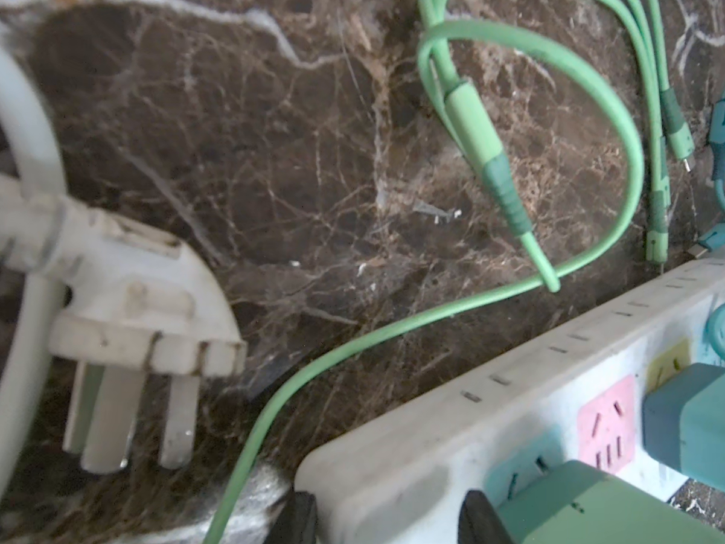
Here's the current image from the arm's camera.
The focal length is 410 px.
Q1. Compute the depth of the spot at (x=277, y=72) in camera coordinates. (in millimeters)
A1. Around 105 mm.

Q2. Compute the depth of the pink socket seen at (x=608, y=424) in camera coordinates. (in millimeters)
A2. Around 135 mm.

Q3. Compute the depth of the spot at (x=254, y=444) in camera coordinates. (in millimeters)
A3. Around 103 mm.

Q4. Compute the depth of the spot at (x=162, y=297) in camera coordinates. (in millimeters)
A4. Around 73 mm.

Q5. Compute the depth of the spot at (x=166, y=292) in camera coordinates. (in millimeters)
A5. Around 73 mm.

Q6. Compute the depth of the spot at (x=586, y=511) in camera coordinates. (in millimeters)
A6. Around 98 mm.

